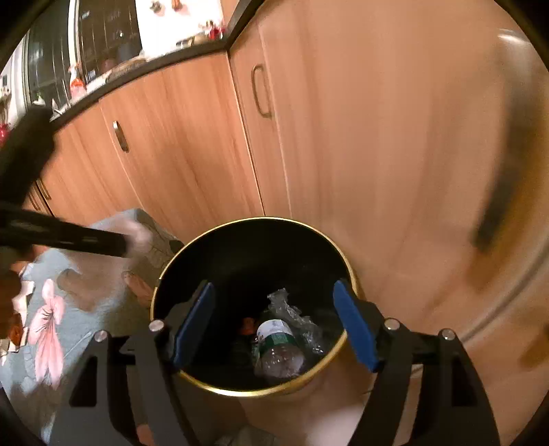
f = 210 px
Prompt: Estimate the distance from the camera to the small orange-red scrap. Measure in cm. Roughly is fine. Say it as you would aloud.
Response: thirty-six centimetres

